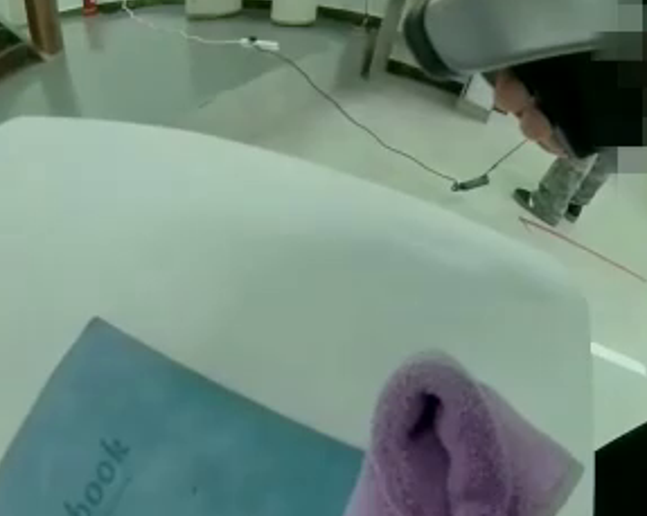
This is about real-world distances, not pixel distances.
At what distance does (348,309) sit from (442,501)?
0.113 m

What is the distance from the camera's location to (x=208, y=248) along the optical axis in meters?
0.209

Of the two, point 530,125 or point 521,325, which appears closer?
point 530,125

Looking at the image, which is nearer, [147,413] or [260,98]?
[147,413]

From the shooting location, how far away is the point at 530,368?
0.152m

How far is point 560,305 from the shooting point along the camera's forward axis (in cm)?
18.5

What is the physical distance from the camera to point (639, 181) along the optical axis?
2.068 meters

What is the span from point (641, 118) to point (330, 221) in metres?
0.179

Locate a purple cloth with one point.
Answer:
[456,467]

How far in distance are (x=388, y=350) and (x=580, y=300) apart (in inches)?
5.81

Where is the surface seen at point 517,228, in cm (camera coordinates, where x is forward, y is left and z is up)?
(146.8, -88.1, 18.6)

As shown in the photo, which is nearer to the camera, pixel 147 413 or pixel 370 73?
pixel 147 413

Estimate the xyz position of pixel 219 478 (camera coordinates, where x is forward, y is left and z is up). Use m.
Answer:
(0.118, 0.046, -0.079)

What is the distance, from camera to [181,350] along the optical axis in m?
0.162

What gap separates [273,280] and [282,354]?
4.6 cm

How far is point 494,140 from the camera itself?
203.7 cm

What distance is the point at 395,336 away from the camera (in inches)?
6.54

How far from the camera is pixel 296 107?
192.3 cm
